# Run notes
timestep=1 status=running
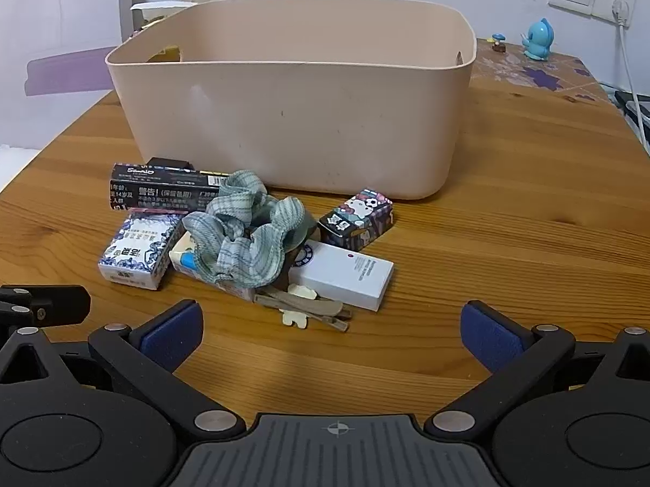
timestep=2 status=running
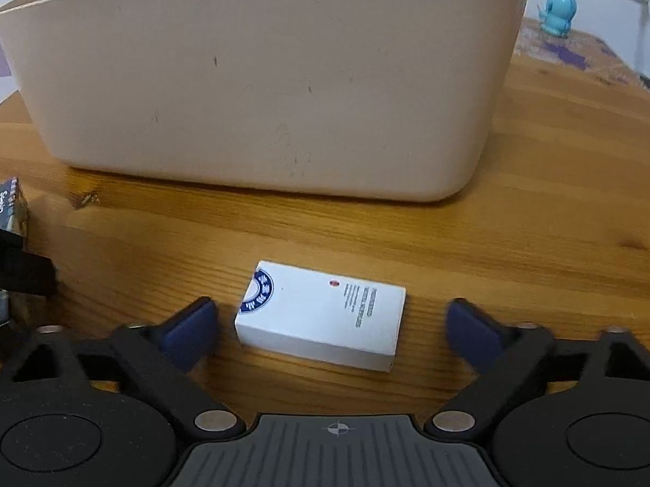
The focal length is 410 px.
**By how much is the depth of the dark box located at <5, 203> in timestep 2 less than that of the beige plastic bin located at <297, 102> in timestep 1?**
3.5 inches.

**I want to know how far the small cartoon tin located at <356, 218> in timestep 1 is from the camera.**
Approx. 10.6 inches.

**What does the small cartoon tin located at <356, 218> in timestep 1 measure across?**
Approx. 1.3 inches.

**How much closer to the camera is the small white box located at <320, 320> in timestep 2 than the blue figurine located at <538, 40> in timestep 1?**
16.1 inches.

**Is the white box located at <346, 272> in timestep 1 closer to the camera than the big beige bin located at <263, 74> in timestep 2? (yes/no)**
No.

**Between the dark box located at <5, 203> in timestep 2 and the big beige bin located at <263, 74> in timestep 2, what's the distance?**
Approx. 6.5 inches.

